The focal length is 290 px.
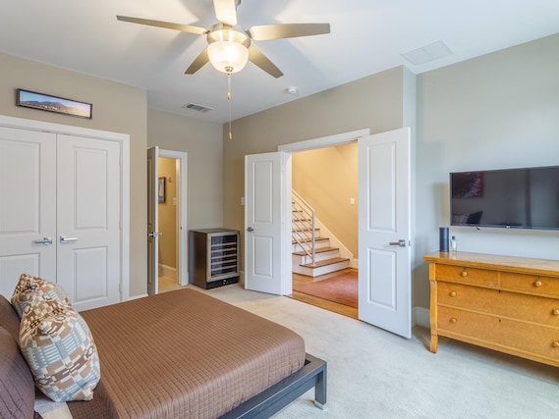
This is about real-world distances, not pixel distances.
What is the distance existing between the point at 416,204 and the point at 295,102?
6.97 ft

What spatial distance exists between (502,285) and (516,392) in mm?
735

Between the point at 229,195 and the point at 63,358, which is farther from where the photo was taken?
the point at 229,195

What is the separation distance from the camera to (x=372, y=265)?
322 cm

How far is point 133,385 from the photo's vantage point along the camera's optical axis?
125 cm

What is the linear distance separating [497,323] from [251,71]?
3262 mm

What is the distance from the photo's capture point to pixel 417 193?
325 cm

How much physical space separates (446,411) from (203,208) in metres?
4.22

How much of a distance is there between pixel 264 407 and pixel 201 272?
3.35m

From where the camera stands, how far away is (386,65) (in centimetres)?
306

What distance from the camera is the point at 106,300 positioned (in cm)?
341

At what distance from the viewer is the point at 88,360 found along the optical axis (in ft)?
3.86

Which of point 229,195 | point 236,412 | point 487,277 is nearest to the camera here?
point 236,412

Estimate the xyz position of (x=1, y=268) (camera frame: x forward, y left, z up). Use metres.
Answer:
(2.77, 2.68, -0.57)

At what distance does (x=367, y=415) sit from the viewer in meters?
1.84

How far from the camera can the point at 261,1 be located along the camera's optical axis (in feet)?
6.84

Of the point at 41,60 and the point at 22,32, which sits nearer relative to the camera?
the point at 22,32

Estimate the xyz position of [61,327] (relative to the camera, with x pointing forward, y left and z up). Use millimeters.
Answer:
(1103, 835, -451)

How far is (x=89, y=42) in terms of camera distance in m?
2.61

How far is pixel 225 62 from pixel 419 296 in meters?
3.01

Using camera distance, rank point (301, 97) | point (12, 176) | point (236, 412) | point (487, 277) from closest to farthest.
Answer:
point (236, 412) → point (487, 277) → point (12, 176) → point (301, 97)

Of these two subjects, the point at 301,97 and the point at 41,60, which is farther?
the point at 301,97

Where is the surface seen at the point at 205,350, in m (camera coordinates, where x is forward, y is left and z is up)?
(1.53, 0.39, -0.74)
